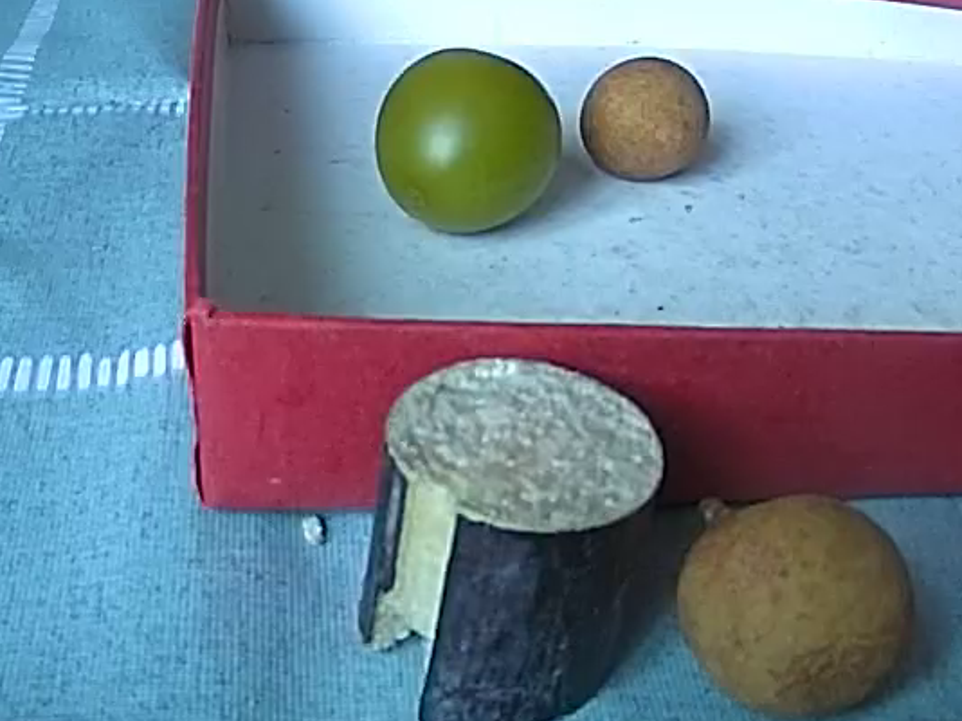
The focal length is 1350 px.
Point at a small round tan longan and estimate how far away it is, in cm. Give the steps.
Location: (640, 121)
Edges: (644, 56), (644, 179)
Apparent span = 179 - 56 = 123 px
Actual span ≈ 2.5 cm
Depth = focal length · actual span / apparent span = 1350 · 2.5 / 123 = 27.4 cm
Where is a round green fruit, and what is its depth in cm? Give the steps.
Location: (471, 137)
Edges: (375, 141), (561, 141)
Apparent span = 561 - 375 = 186 px
Actual span ≈ 3.4 cm
Depth = focal length · actual span / apparent span = 1350 · 3.4 / 186 = 24.7 cm
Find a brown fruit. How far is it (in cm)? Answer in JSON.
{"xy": [791, 593], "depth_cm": 15.3}
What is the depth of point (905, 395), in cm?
17.8
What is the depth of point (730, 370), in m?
0.17
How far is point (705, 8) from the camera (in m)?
0.33
